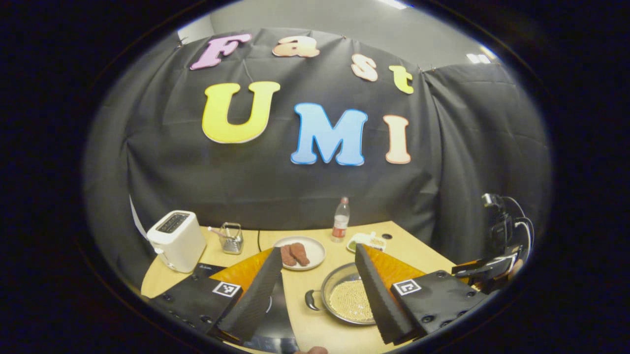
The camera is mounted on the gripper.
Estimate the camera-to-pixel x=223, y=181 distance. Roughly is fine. 54 cm
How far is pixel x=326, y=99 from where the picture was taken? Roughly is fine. 58 cm
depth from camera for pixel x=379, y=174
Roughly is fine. 69 cm
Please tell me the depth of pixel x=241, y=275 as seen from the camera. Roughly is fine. 9 cm
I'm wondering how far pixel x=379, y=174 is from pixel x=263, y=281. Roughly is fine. 70 cm
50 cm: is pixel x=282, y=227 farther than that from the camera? yes
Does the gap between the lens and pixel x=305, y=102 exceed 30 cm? yes
